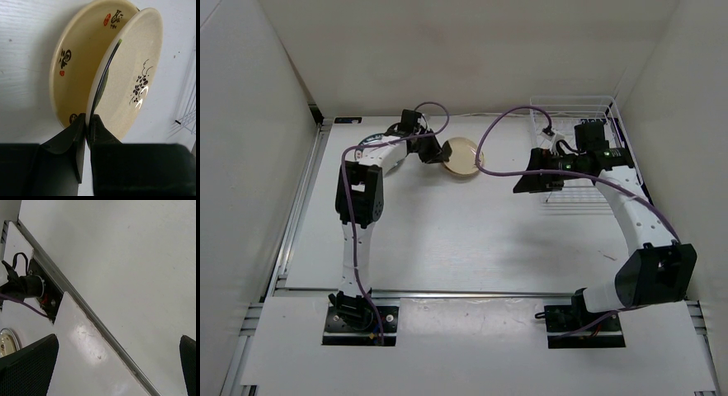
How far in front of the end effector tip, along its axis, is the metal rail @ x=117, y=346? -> 168 mm
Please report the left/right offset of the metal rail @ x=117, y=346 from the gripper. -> 19 mm to the left
